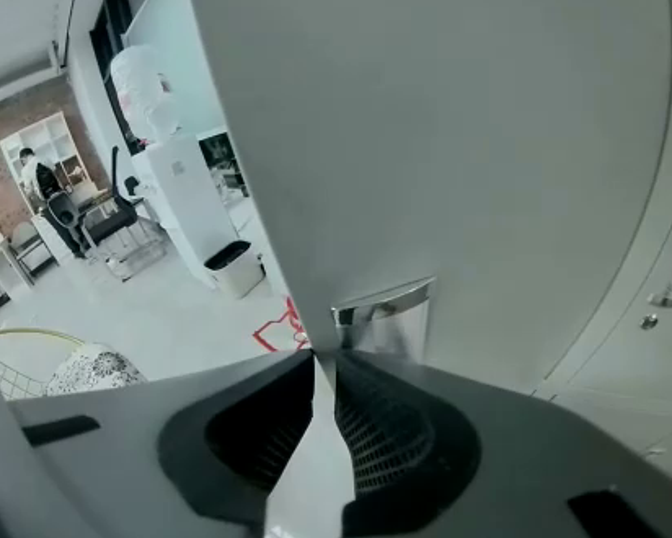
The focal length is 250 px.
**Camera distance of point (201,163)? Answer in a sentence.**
It's roughly 1.071 m from the lens.

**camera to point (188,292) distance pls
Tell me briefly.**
1.431 m, roughly.

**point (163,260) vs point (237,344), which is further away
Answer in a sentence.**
The farther one is point (163,260).

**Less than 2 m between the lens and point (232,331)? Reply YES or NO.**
YES

